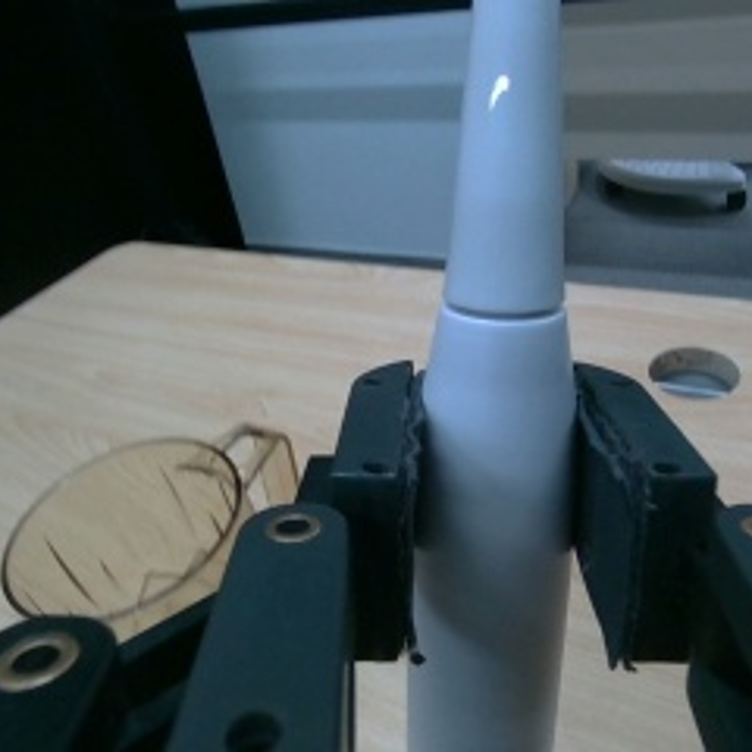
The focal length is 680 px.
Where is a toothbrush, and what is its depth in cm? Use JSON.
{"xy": [496, 390], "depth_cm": 8.7}
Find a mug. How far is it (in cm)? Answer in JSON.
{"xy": [133, 527], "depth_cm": 26.0}
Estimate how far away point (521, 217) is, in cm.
8.4
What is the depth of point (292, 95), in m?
1.523
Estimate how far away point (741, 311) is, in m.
0.432
